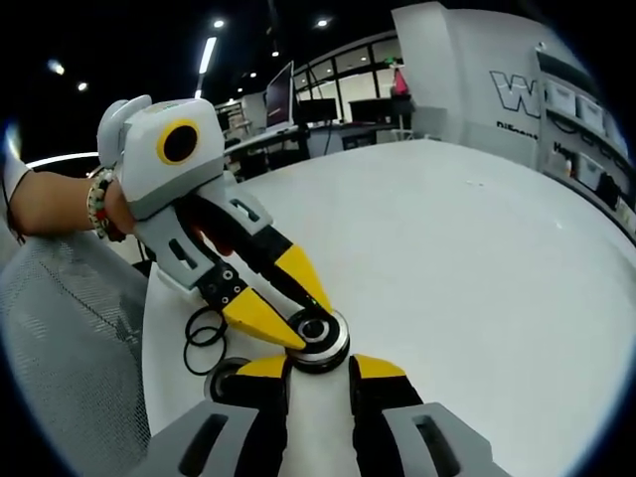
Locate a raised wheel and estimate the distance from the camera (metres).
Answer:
(318, 339), 0.116 metres

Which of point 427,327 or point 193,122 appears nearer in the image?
point 193,122

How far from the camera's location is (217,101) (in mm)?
3348

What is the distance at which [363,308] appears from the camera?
154 mm

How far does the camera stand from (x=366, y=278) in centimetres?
18.0

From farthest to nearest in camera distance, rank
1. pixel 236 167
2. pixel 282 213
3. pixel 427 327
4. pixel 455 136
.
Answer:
pixel 236 167, pixel 455 136, pixel 282 213, pixel 427 327

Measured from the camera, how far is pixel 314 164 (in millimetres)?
551

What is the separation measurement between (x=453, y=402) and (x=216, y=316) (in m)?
0.194

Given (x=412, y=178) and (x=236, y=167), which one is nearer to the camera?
(x=412, y=178)

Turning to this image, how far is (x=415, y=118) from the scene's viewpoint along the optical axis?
5.828 feet

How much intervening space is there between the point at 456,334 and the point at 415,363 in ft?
0.128

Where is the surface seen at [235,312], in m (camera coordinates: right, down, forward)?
(-0.045, 0.031, 0.101)

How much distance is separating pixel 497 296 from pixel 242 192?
0.741 feet

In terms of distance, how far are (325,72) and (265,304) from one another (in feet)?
14.969

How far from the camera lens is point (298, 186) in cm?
40.8

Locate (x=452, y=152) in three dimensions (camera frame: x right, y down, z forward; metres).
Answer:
(0.479, -0.364, 0.588)

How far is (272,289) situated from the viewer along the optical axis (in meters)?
0.185

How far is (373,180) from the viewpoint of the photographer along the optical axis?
380mm
